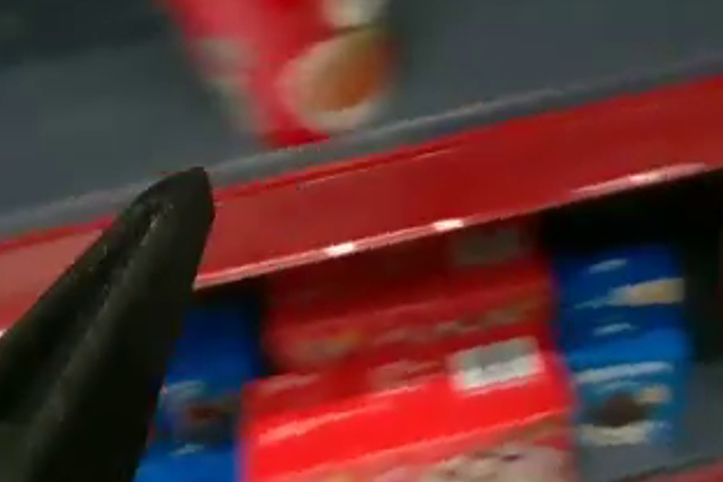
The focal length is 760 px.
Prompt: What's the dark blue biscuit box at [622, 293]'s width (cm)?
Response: I'd say 6.5 centimetres.

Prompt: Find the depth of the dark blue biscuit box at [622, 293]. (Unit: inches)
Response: 23.7 inches from the camera.

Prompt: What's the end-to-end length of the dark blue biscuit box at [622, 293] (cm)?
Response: 9.7 centimetres or so.

